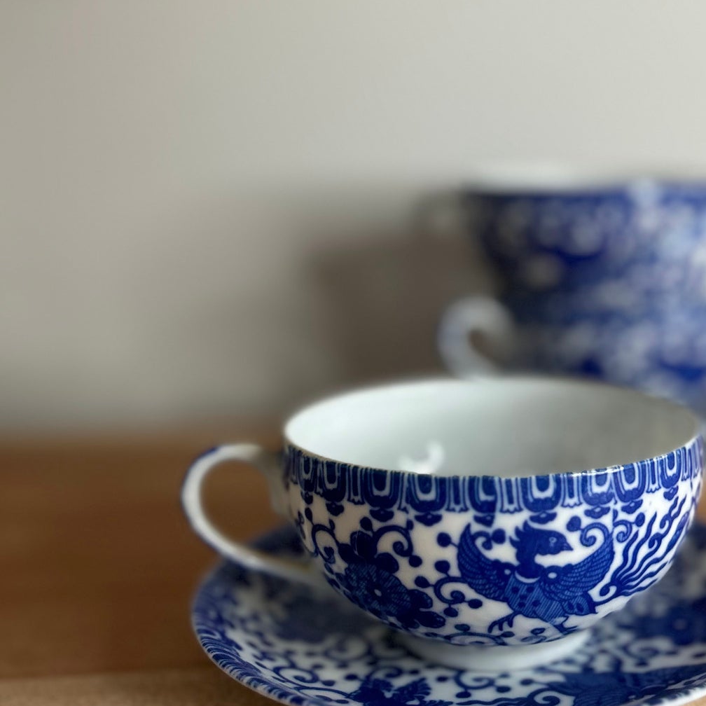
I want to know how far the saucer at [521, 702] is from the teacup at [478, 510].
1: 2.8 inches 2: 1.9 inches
2: 1.9 inches
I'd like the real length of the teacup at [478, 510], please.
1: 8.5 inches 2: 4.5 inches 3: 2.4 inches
2: 4.5 inches
